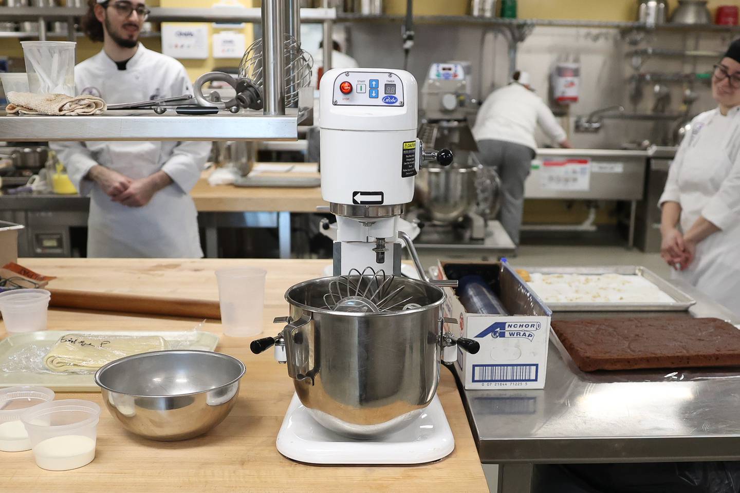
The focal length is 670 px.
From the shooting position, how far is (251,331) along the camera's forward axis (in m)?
1.54

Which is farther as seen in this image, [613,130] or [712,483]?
[613,130]

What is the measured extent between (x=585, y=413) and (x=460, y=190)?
1.93m

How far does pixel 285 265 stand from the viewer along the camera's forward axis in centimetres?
212

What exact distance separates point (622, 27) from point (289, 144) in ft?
11.4

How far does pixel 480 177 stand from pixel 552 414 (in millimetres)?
2217

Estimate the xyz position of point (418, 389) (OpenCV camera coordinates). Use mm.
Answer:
(74, 218, 1025)

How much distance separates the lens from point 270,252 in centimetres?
405

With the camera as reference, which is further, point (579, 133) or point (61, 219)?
point (579, 133)

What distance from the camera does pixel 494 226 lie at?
3.44m

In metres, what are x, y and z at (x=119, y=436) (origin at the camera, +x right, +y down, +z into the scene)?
(-0.40, 0.31, 1.08)

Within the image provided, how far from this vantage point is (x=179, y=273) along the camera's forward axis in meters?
2.02

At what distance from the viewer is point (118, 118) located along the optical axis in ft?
3.71

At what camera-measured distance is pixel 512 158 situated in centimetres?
540

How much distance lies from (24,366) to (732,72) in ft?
8.32

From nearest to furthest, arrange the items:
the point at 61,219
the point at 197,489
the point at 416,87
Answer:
1. the point at 197,489
2. the point at 416,87
3. the point at 61,219

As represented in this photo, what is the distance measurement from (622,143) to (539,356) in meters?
6.05

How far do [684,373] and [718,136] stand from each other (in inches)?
63.4

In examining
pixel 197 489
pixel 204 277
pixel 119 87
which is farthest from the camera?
pixel 119 87

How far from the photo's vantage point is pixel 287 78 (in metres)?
1.42

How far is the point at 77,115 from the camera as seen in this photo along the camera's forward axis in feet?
3.82

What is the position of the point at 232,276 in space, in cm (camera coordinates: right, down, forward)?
(-31, 7, 152)

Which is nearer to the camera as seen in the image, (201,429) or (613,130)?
(201,429)
